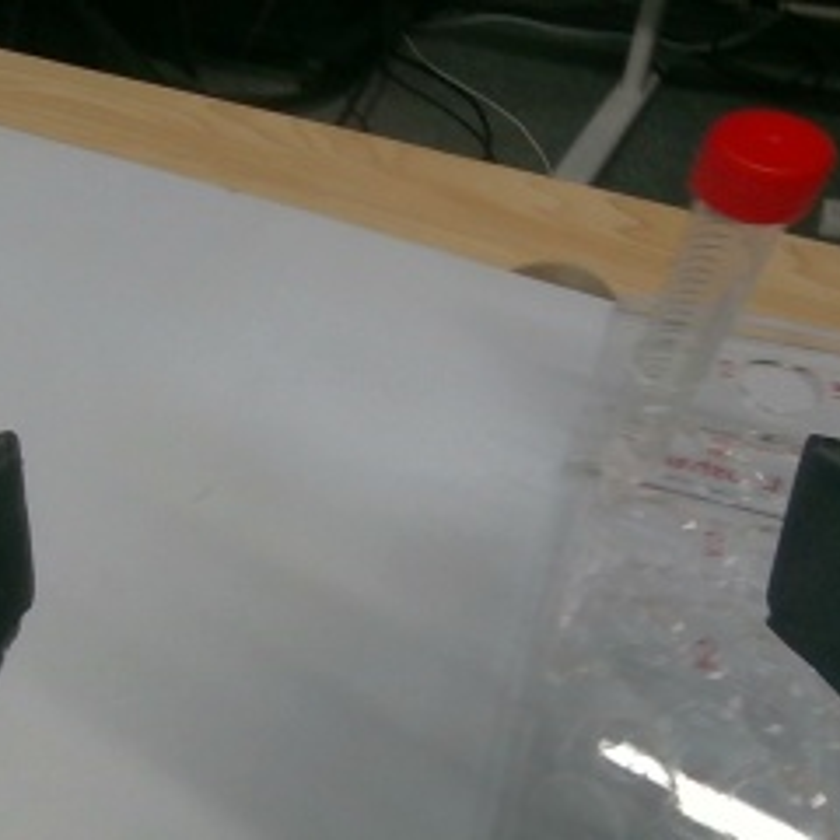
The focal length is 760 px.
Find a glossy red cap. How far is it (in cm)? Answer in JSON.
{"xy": [768, 155], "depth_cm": 13.3}
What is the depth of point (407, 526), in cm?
23.6
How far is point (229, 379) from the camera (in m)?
0.28
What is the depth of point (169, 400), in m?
0.28
